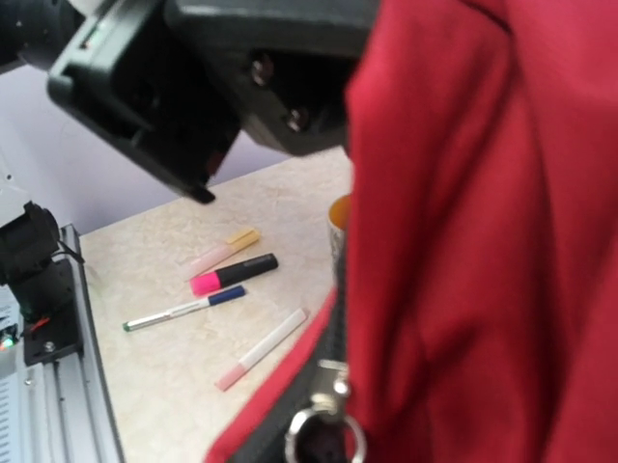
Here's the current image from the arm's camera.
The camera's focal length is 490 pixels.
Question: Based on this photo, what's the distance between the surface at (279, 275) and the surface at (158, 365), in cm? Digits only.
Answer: 17.2

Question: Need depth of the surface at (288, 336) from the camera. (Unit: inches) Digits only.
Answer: 19.1

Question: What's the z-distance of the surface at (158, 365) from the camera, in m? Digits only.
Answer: 0.477

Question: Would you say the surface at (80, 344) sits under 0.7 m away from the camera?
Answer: yes

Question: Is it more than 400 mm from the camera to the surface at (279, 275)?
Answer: yes

